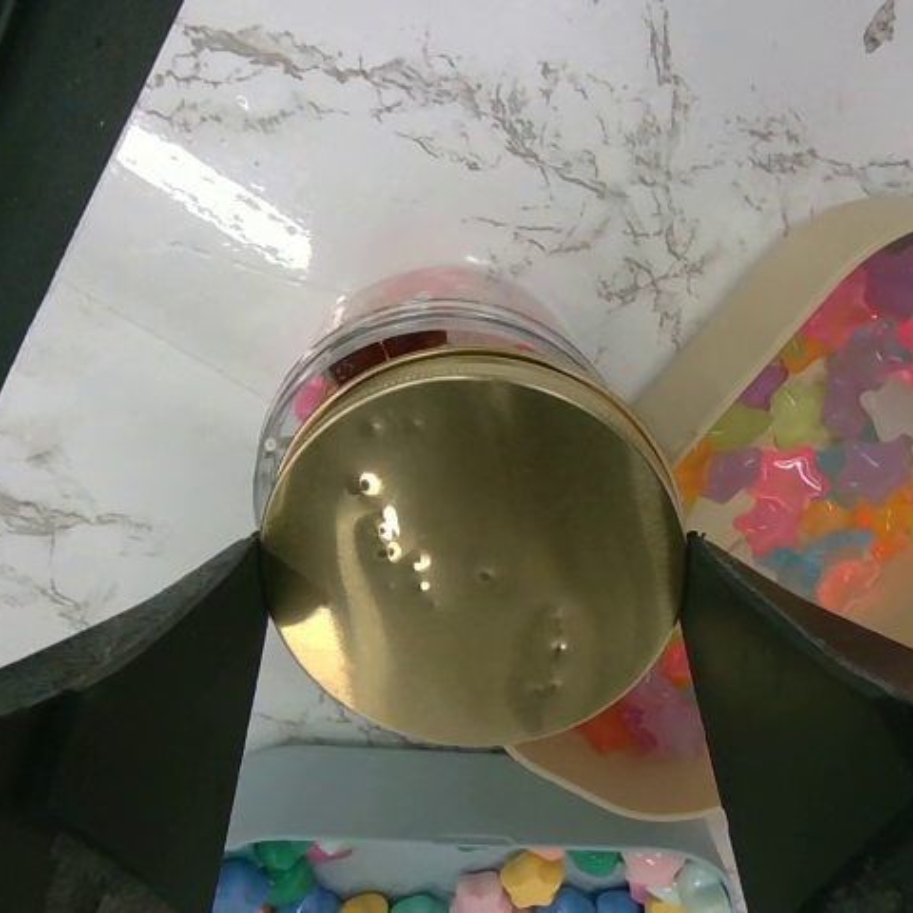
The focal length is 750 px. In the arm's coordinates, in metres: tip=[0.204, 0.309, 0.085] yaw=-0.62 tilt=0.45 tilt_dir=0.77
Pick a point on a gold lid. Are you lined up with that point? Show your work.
Gold lid: pixel (470, 543)
Spot straight below the gripper: (476, 562)
Error right in the image ≈ -0.002 m
Error up in the image ≈ 0.012 m
Image right, in the arm's axes = (cos(yaw), sin(yaw)) = (cos(-0.62), sin(-0.62)) = (0.814, -0.581)
Image up, in the arm's axes = (-sin(yaw), cos(yaw)) = (0.581, 0.814)
Move = error right * image right + error up * image up = -0.002 * (0.814, -0.581) + 0.012 * (0.581, 0.814) = (0.005, 0.011) m
New position = tip + move = (0.204, 0.309) + (0.005, 0.011) = (0.209, 0.320) m
Length of the move = sqrt(0.005^2 + 0.011^2) = 0.012 m
Lined up (within 0.02 m)? 0.012 < 0.02, so yes
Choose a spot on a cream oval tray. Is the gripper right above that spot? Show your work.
Cream oval tray: pixel (777, 322)
Spot straight below the gripper: (476, 562)
Error right in the image ≈ 0.072 m
Error up in the image ≈ 0.039 m
Image right, in the arm's axes = (cos(yaw), sin(yaw)) = (cos(-0.62), sin(-0.62)) = (0.814, -0.581)
Image up, in the arm's axes = (-sin(yaw), cos(yaw)) = (0.581, 0.814)
Move = error right * image right + error up * image up = 0.072 * (0.814, -0.581) + 0.039 * (0.581, 0.814) = (0.081, -0.010) m
New position = tip + move = (0.204, 0.309) + (0.081, -0.010) = (0.285, 0.299) m
Length of the move = sqrt(0.081^2 + (-0.010)^2) = 0.082 m
Lined up (within 0.02 m)? 0.082 >= 0.02, so no
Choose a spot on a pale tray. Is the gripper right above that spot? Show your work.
Pale tray: pixel (449, 801)
Spot straight below the gripper: (476, 562)
Error right in the image ≈ -0.006 m
Error up in the image ≈ -0.122 m
Image right, in the arm's axes = (cos(yaw), sin(yaw)) = (cos(-0.62), sin(-0.62)) = (0.814, -0.581)
Image up, in the arm's axes = (-sin(yaw), cos(yaw)) = (0.581, 0.814)
Move = error right * image right + error up * image up = -0.006 * (0.814, -0.581) + (-0.122) * (0.581, 0.814) = (-0.076, -0.096) m
New position = tip + move = (0.204, 0.309) + (-0.076, -0.096) = (0.128, 0.213) m
Length of the move = sqrt((-0.076)^2 + (-0.096)^2) = 0.122 m
Lined up (within 0.02 m)? 0.122 >= 0.02, so no
